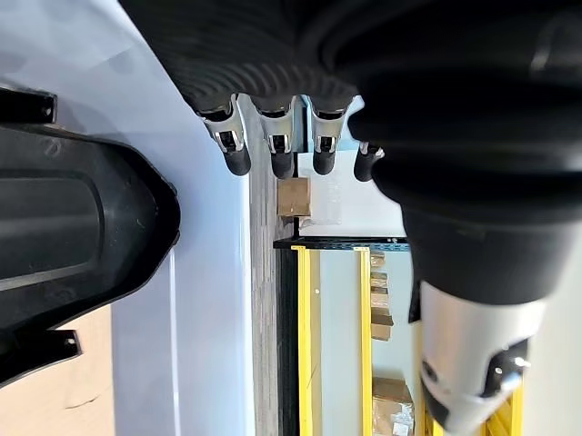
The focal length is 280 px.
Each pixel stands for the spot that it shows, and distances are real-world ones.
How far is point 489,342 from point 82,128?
0.258 meters

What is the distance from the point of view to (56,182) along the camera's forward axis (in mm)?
188

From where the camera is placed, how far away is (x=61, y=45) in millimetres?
162

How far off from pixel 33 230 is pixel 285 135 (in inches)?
6.59

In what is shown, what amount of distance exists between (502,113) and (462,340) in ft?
0.158

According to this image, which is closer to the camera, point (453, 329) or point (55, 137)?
point (453, 329)

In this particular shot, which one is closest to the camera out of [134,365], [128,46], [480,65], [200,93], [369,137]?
[480,65]

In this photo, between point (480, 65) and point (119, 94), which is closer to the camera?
point (480, 65)

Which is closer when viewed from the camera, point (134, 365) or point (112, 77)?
point (112, 77)

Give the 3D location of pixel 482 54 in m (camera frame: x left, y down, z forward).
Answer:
(-0.028, -0.027, 0.043)

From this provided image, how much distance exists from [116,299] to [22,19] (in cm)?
18.5

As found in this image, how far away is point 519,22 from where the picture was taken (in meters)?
0.039

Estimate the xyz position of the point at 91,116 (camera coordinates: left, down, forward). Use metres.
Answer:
(0.145, -0.083, 0.201)

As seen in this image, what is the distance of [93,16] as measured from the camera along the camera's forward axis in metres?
0.157

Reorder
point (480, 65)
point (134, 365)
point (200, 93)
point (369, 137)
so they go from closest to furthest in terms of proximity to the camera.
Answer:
point (480, 65) → point (369, 137) → point (200, 93) → point (134, 365)

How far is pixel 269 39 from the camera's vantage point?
0.062 meters

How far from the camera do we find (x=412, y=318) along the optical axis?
84 mm

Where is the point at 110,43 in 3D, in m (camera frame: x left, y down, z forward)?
(0.114, -0.117, 0.174)

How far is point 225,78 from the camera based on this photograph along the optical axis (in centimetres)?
8.1

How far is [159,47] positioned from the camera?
7.1 cm

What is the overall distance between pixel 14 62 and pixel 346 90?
196 millimetres

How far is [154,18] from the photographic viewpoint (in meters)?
0.062

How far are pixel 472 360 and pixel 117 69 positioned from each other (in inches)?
9.73
